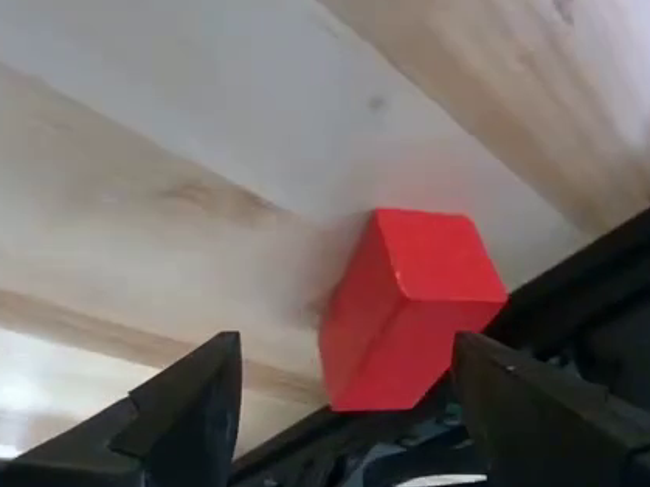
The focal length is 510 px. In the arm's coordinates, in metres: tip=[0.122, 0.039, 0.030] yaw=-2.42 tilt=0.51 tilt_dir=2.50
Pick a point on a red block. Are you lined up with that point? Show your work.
Red block: pixel (419, 290)
Going straight down, the gripper lands at: (329, 217)
Offset right in the picture ≈ 0.018 m
Offset up in the picture ≈ 0.002 m
Picture right, in the arm's axes = (cos(yaw), sin(yaw)) = (cos(-2.42), sin(-2.42)) = (-0.751, -0.661)
Picture up, in the arm's axes = (-sin(yaw), cos(yaw)) = (0.661, -0.751)
Move = offset right · picture right + offset up · picture up = 0.018 · (-0.751, -0.661) + 0.002 · (0.661, -0.751) = (-0.012, -0.013) m
New position = tip + move = (0.122, 0.039) + (-0.012, -0.013) = (0.110, 0.026) m
Length of the move = √((-0.012)² + (-0.013)²) = 0.018 m
Lined up (within 0.02 m)? 0.018 < 0.02, so yes
